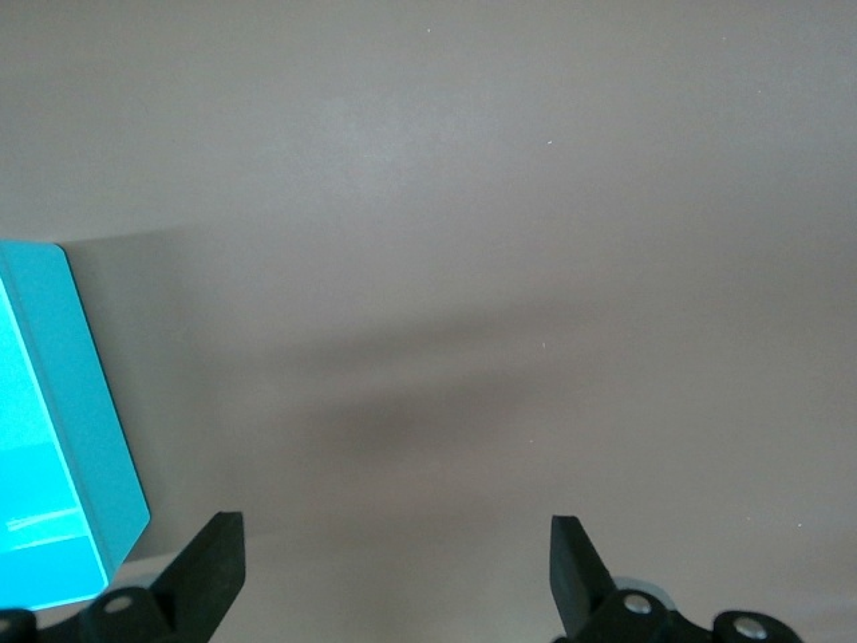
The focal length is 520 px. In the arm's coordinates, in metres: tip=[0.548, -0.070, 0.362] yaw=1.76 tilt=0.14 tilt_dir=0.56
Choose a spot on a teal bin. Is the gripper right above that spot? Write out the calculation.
Teal bin: pixel (97, 492)
Where the gripper would land: (403, 309)
Offset right in the picture ≈ -0.279 m
Offset up in the picture ≈ -0.145 m
Picture right, in the arm's axes = (cos(yaw), sin(yaw)) = (cos(1.76), sin(1.76)) = (-0.188, 0.982)
Picture up, in the arm's axes = (-sin(yaw), cos(yaw)) = (-0.982, -0.188)
Move = offset right × picture right + offset up × picture up = -0.279 × (-0.188, 0.982) + (-0.145) × (-0.982, -0.188) = (0.195, -0.247) m
Goal = tip + move = (0.548, -0.070) + (0.195, -0.247) = (0.743, -0.317) m
Length of the move = √(0.195² + (-0.247)²) = 0.315 m
Lined up (within 0.02 m)? 0.315 ≥ 0.02, so no
